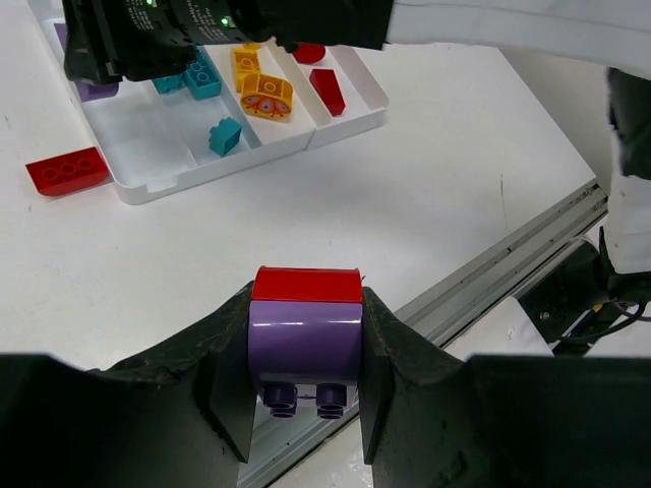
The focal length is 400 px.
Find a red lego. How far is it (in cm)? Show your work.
Location: (62, 175)
Endpoints: (63, 155), (73, 191)
Size in pixels = √((73 - 63)² + (191 - 155)²) = 37 px
Actual size ≈ 3.6 cm
Depth = focal length · actual size / size in pixels = 400 · 3.6 / 37 = 38.9 cm
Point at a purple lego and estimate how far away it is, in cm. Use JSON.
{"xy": [303, 343], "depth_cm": 11.2}
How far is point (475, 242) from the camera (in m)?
0.559
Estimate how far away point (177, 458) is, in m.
0.065
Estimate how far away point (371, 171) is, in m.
0.542
